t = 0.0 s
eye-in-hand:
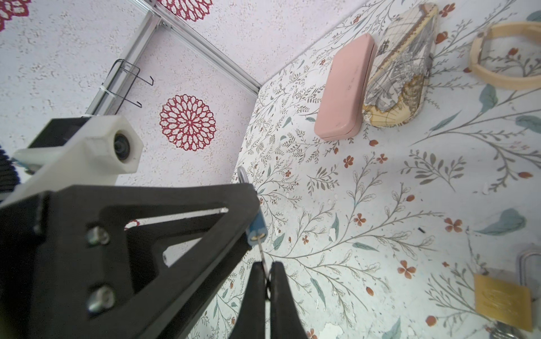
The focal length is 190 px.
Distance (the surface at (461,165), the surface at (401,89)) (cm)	9.3
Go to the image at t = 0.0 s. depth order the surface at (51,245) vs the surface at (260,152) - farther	surface at (260,152)
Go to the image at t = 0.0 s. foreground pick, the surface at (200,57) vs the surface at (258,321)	surface at (258,321)
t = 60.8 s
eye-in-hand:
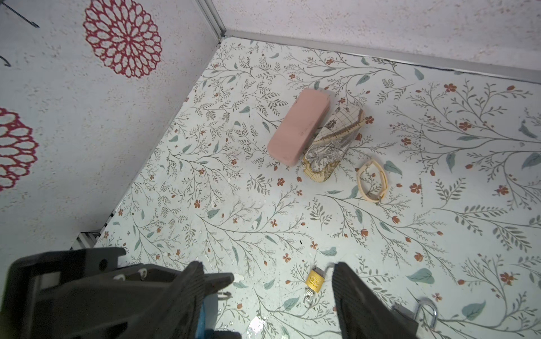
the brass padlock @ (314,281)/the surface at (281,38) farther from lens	surface at (281,38)
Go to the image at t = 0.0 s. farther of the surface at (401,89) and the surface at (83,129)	surface at (401,89)
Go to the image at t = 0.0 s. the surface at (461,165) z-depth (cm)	17.4
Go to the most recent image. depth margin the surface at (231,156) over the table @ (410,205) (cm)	14.8
